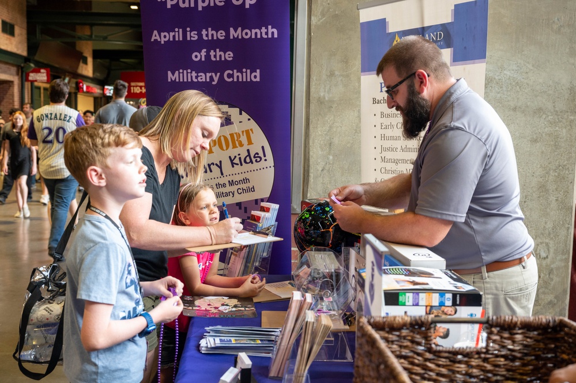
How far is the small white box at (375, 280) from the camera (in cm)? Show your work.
Edge pixels: (374, 236), (373, 316)
Actual size ≈ 16.4 cm
Size in pixels = √((374 - 373)² + (316 - 236)²) = 80 px
Focal length ≈ 510 px
Distance from the camera = focal length · actual size / size in pixels = 510 · 16.4 / 80 = 104.5 cm
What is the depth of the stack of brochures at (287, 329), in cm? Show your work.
Edge pixels: (304, 293), (277, 377)
Actual size ≈ 22.2 cm
Size in pixels = √((304 - 277)² + (377 - 293)²) = 88 px
Distance from the camera = focal length · actual size / size in pixels = 510 · 22.2 / 88 = 128.7 cm
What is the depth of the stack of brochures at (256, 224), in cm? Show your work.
Edge pixels: (261, 203), (246, 275)
Actual size ≈ 33.5 cm
Size in pixels = √((261 - 246)² + (275 - 203)²) = 74 px
Distance from the camera = focal length · actual size / size in pixels = 510 · 33.5 / 74 = 230.9 cm
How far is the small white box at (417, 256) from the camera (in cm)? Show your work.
Edge pixels: (382, 241), (445, 268)
Actual size ≈ 16.5 cm
Size in pixels = √((445 - 382)² + (268 - 241)²) = 69 px
Distance from the camera = focal length · actual size / size in pixels = 510 · 16.5 / 69 = 122.0 cm
